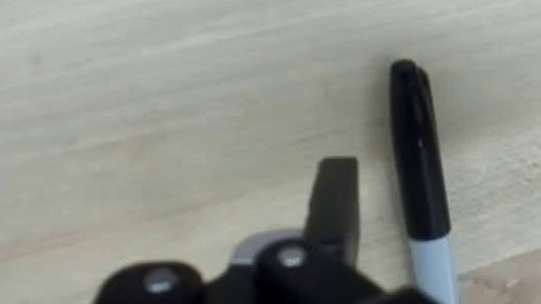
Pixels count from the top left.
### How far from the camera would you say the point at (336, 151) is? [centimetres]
20.8 centimetres

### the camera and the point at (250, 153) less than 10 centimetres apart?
nope

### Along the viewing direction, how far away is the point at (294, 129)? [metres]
0.206 metres

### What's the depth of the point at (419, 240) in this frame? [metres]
0.206 metres

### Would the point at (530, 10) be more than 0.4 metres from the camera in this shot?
nope

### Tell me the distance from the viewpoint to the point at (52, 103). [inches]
7.8 inches

